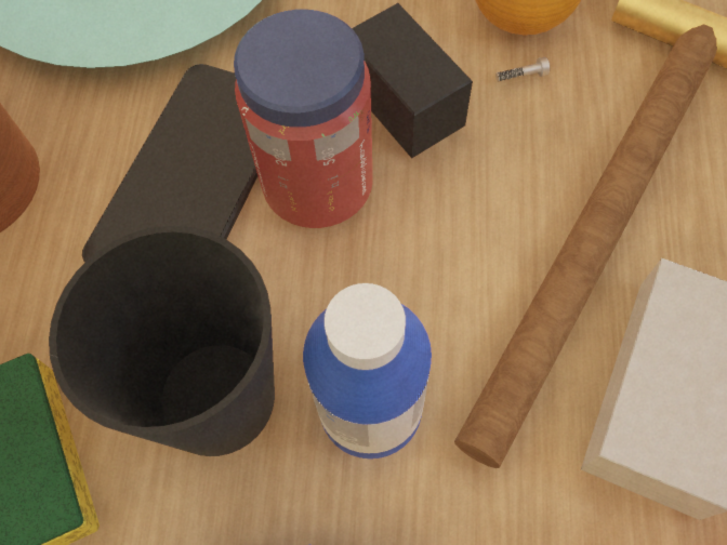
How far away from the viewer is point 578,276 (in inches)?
15.65

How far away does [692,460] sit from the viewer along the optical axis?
34.6 cm

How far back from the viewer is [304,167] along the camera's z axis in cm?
37.6

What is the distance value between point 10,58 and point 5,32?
1.8 centimetres

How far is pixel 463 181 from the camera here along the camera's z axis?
0.452 m

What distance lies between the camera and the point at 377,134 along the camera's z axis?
0.468 metres

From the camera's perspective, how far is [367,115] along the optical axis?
1.229ft

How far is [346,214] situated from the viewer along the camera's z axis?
1.416ft

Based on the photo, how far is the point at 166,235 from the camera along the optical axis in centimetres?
32.0

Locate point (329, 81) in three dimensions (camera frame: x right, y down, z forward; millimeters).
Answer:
(-15, -87, 344)

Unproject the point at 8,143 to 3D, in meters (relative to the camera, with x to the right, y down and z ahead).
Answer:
(-0.198, -0.072, 0.422)

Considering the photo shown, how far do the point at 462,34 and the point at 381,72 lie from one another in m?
0.097

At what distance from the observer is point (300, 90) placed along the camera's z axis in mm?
343

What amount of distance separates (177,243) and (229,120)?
161 millimetres

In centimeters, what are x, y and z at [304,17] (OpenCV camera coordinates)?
(-2.8, -12.1, 36.0)

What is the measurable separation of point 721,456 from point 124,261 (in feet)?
0.920

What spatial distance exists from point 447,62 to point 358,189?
91 millimetres

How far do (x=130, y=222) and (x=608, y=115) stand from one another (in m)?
0.295
